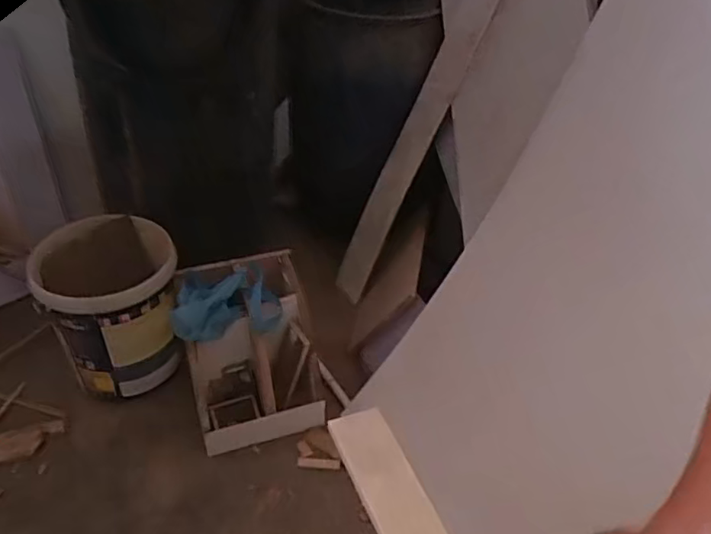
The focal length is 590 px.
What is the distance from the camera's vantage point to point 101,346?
133.1 centimetres

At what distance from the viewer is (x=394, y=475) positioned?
497 mm

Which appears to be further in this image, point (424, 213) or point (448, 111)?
point (424, 213)

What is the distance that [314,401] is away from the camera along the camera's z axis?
1.45m

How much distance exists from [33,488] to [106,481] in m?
0.14

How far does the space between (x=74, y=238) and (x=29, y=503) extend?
55.8 centimetres

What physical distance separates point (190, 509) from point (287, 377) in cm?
35.1

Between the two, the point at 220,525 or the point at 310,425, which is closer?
the point at 220,525

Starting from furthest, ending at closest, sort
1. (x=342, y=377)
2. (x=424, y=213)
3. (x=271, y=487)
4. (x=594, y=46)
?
(x=424, y=213) → (x=342, y=377) → (x=271, y=487) → (x=594, y=46)

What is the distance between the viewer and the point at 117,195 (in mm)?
1815

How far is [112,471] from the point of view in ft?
4.28

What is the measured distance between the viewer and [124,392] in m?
1.41

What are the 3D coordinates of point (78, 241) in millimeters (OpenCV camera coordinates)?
(-586, -54, 1246)

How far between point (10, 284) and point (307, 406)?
84.8 centimetres

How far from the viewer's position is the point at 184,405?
1.43 meters

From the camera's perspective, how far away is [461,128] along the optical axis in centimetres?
160.8

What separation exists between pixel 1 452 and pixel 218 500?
1.561 feet

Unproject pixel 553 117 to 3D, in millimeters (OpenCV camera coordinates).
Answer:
(424, -319, 1257)

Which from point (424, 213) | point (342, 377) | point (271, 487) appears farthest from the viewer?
point (424, 213)

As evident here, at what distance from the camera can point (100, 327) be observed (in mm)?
1241

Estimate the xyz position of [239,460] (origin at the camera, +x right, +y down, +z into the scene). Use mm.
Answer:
(-271, 451, 1371)

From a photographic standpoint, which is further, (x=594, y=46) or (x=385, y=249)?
(x=385, y=249)

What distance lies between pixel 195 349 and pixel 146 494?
1.089 feet
